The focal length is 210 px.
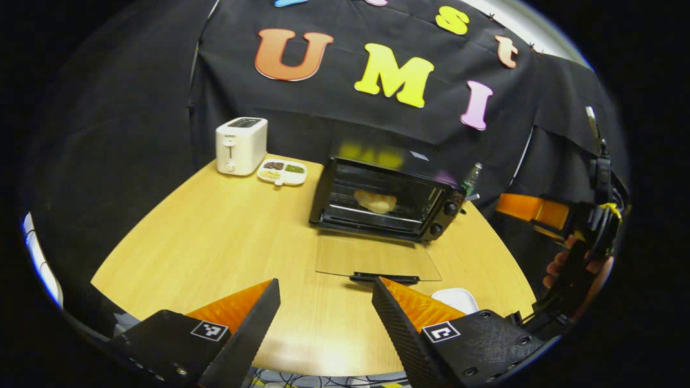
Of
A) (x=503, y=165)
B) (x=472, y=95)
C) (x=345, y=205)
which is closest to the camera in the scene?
(x=345, y=205)

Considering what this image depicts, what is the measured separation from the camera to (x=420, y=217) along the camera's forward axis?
1.581 feet

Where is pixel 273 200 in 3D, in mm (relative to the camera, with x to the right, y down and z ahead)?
(-183, 19, 503)

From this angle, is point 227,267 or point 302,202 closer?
point 227,267

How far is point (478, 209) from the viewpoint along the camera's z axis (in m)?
0.99

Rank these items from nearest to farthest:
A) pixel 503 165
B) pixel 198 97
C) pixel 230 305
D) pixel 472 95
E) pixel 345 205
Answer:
pixel 230 305 < pixel 345 205 < pixel 198 97 < pixel 472 95 < pixel 503 165

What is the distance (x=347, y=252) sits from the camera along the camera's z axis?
1.352ft

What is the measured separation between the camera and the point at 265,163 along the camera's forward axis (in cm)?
64.6

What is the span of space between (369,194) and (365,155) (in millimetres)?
110

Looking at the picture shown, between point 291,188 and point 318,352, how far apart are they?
1.550 ft

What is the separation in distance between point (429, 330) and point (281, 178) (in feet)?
1.91

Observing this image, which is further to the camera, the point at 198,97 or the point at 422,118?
the point at 422,118

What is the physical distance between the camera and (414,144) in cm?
86.4

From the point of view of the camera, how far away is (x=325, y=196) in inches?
16.31

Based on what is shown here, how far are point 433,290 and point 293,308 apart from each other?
0.28m

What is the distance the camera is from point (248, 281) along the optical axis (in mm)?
287

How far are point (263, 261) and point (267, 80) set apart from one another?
0.74 m

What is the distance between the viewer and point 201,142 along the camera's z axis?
71.4 cm

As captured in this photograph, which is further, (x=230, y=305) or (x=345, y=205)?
(x=345, y=205)

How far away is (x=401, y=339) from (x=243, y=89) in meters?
0.90

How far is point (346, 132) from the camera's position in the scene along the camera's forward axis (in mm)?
815

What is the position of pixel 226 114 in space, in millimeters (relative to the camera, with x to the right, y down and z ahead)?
(-485, -379, 690)

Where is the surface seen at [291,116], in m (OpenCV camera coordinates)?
(-0.211, -0.351, 0.751)
